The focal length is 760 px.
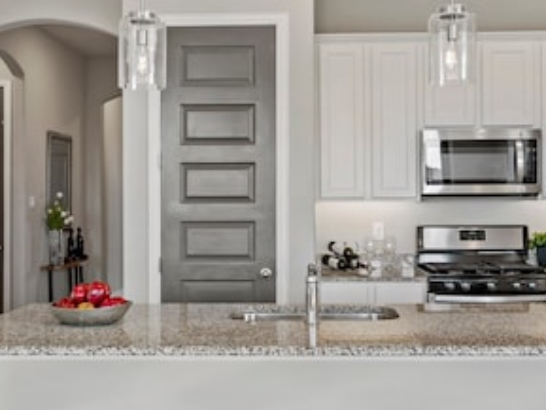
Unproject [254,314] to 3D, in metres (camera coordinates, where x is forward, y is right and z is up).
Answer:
(2.98, -0.07, -0.43)

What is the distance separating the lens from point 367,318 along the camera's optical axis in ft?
9.57

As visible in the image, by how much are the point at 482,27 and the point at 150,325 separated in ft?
11.2

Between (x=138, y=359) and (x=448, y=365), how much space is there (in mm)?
1060

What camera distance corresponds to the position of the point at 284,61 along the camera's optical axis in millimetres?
4454

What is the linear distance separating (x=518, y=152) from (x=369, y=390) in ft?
8.37

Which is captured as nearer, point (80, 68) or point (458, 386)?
point (458, 386)

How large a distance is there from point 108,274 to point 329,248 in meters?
4.25

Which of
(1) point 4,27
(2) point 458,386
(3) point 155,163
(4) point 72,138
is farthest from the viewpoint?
(4) point 72,138

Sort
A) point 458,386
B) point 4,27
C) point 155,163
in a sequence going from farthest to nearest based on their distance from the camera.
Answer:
point 4,27, point 155,163, point 458,386

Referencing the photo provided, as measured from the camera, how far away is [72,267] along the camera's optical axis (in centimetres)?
758

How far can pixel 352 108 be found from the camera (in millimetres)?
4788

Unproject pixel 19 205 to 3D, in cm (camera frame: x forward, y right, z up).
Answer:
(661, -218, 0)

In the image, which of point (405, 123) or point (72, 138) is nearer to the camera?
point (405, 123)

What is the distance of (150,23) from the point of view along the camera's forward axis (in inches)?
102

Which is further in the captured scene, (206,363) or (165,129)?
(165,129)

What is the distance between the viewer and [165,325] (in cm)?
273

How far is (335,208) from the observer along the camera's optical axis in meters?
5.09

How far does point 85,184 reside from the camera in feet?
27.5

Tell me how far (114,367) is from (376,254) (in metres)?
2.66

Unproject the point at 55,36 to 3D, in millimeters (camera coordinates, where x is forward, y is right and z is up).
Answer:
(7188, -2042, 1585)

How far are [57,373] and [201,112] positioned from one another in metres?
2.18

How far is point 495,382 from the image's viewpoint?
102 inches
